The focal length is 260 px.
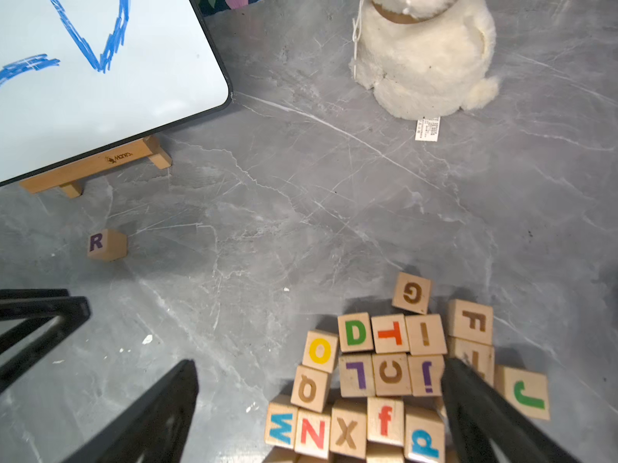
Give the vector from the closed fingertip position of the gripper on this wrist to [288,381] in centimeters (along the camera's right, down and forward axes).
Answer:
(-2.1, 9.5, 17.3)

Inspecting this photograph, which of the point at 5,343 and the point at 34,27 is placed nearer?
the point at 5,343

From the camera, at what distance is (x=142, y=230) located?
14.30 inches

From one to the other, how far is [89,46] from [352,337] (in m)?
0.380

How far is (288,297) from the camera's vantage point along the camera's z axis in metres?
0.293

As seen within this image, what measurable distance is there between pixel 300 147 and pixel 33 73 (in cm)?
30.2

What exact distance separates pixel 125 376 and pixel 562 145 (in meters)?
0.547

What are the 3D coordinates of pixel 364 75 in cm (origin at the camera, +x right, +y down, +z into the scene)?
(6.9, -18.1, 31.8)

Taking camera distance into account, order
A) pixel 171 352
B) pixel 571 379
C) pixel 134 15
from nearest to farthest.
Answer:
pixel 571 379, pixel 134 15, pixel 171 352

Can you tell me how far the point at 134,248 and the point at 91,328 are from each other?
106 millimetres

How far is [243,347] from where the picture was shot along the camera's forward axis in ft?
0.944

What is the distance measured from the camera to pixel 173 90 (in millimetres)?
295

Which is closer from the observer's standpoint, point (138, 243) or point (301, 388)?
point (301, 388)

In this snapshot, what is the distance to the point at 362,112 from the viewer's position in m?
0.340

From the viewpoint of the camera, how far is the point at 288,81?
0.382m

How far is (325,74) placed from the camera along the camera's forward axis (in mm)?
371

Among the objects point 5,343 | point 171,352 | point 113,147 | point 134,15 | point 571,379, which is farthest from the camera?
point 113,147

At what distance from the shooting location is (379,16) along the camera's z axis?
0.761 feet

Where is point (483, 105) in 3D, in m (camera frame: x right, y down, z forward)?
(0.187, -0.127, 0.278)

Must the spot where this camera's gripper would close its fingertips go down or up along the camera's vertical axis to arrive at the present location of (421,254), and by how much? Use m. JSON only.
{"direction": "up", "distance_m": 0.026}

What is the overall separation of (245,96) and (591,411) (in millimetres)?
498

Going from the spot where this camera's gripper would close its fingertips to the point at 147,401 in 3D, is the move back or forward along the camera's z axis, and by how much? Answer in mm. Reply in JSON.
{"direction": "back", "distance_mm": 17}

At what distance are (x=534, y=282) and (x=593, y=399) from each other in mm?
92

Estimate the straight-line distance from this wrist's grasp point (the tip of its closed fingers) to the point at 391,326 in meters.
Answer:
0.161

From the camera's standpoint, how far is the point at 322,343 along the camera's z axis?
24.4cm

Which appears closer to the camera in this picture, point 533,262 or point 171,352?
point 533,262

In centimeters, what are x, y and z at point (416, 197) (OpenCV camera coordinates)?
(12.2, -3.6, 29.3)
